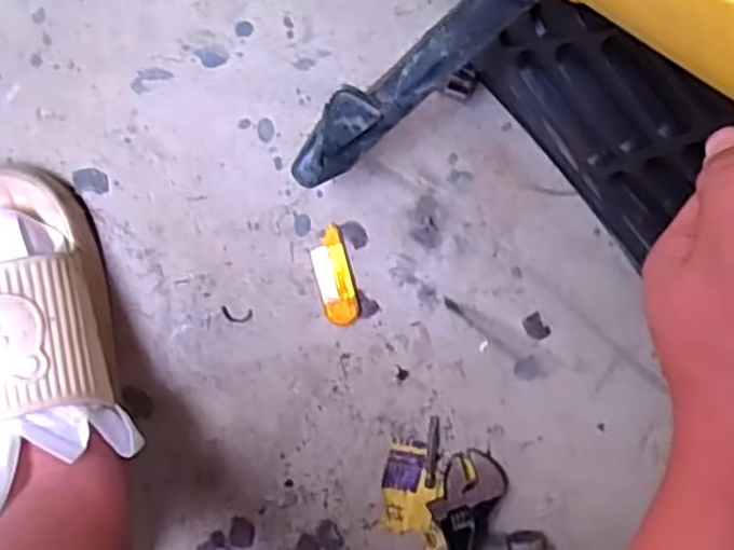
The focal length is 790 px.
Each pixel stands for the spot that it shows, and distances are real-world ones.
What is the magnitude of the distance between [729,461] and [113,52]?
0.427 metres

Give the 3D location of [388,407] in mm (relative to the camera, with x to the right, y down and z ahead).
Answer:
(15, 93, 556)

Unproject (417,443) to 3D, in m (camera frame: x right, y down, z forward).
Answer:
(0.036, 0.120, 0.561)

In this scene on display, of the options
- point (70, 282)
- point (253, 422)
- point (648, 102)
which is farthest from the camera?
point (253, 422)

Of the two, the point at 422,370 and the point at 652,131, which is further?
the point at 422,370

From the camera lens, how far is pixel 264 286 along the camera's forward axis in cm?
53.3

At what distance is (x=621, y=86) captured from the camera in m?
0.408

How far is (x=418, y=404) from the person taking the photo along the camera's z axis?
22.04 inches

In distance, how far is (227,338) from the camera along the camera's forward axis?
531mm

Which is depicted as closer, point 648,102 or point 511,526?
point 648,102

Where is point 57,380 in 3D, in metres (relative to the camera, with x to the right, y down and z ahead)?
(-0.177, 0.060, 0.442)

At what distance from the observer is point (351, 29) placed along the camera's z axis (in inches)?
20.72

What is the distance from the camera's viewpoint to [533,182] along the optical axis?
55.9 cm

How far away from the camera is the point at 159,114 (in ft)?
1.670

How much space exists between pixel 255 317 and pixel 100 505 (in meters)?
0.169

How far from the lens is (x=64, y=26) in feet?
1.620

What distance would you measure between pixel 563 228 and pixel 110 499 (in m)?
0.351

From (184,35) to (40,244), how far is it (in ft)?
0.536

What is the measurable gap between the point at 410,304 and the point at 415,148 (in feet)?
0.355

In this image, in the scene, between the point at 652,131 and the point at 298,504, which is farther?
the point at 298,504

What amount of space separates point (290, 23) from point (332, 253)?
15.6cm

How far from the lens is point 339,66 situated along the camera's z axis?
1.724ft

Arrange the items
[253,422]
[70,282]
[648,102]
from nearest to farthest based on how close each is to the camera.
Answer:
1. [648,102]
2. [70,282]
3. [253,422]
